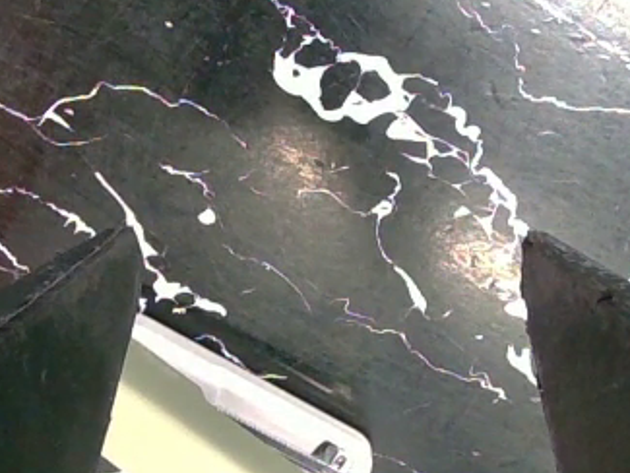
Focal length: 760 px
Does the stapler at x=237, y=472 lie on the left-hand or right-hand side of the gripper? left
